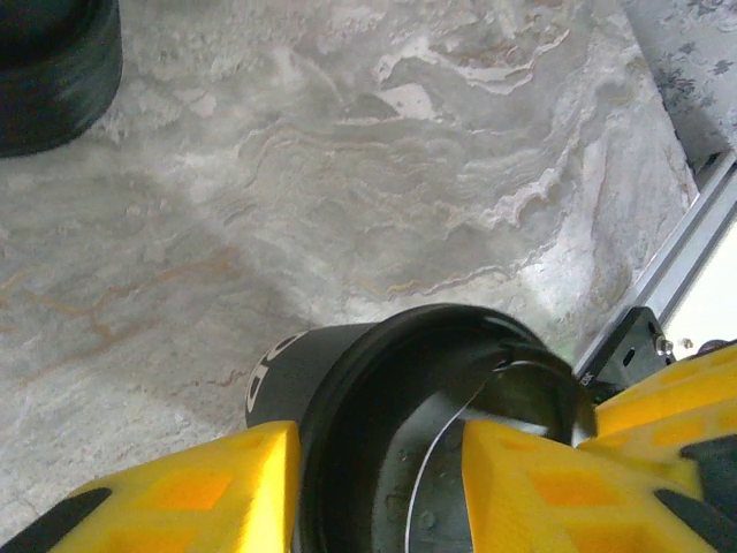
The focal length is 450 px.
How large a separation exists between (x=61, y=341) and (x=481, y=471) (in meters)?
0.161

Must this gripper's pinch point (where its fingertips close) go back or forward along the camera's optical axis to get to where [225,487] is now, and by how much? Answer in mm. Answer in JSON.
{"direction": "back", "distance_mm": 27}

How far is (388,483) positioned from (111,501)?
0.054 metres

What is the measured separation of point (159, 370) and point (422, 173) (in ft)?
0.530

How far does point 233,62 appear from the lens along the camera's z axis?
0.656 ft

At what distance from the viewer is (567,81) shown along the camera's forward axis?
0.311 metres

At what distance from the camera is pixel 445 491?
0.101 metres

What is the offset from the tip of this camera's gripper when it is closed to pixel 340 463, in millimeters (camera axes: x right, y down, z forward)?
(-9, 7, 8)

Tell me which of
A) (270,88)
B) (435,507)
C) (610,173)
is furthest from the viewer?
(610,173)

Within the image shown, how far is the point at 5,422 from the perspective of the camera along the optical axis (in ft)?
0.513

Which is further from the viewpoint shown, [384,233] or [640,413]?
[384,233]

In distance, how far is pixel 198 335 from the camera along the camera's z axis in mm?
189

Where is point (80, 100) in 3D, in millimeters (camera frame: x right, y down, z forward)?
(-99, -59, 151)

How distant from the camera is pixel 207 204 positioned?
0.193 meters

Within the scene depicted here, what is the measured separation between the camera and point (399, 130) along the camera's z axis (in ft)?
0.792

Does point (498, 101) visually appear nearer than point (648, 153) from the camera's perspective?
Yes

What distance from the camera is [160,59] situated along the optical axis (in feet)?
0.609

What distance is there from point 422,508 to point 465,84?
0.239 metres

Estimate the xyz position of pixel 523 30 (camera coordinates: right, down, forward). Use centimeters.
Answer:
(9.7, -16.0, 29.1)

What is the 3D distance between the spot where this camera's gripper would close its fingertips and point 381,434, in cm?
0.6

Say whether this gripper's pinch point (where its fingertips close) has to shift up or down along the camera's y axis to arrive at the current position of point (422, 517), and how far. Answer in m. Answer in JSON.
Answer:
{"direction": "down", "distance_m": 0.018}

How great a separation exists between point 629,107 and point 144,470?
39.5 cm

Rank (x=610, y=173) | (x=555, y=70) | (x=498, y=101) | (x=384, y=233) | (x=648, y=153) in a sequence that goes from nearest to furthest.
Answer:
(x=384, y=233), (x=498, y=101), (x=555, y=70), (x=610, y=173), (x=648, y=153)

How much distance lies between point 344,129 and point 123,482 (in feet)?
0.631

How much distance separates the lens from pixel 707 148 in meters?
0.440

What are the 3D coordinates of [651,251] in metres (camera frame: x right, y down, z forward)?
(0.217, -0.020, 0.352)
